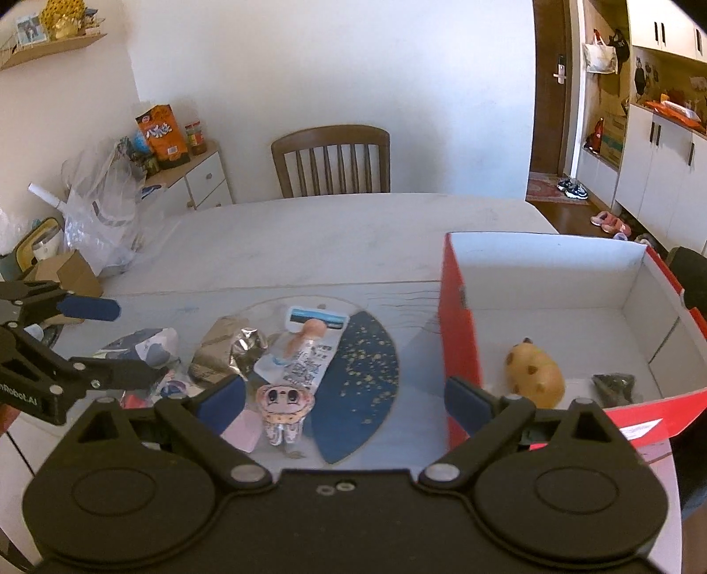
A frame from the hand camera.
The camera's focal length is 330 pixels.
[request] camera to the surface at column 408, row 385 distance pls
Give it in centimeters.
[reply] ~31.6 centimeters
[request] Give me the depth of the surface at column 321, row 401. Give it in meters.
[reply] ~0.313 meters
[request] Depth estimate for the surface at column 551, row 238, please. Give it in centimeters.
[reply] ~30.1 centimeters
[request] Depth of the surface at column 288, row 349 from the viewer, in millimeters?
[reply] ~356 millimeters
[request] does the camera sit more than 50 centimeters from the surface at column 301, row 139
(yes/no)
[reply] yes
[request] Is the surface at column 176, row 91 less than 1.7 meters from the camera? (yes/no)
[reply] yes
